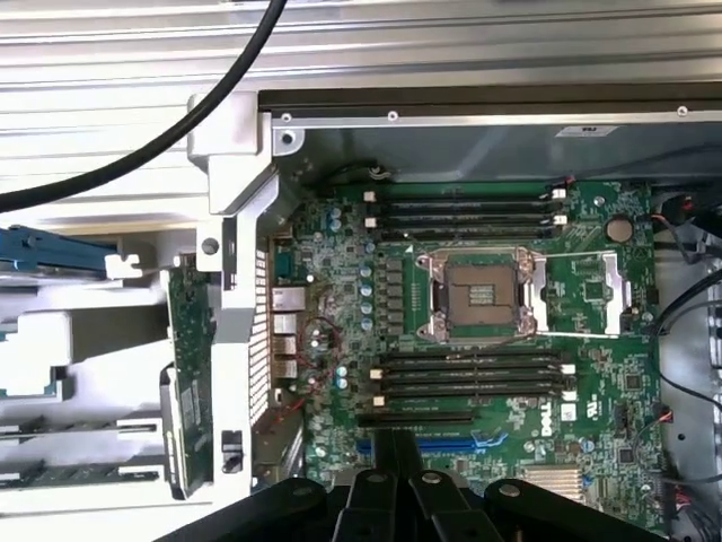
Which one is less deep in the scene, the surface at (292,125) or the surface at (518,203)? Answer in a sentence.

The closer one is the surface at (292,125).

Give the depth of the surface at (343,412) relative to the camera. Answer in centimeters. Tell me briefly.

Approximately 35.2 centimeters.

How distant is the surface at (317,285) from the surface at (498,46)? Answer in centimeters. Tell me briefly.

Around 25.3 centimeters.

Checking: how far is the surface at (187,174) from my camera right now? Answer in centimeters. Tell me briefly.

Roughly 37.8 centimeters.

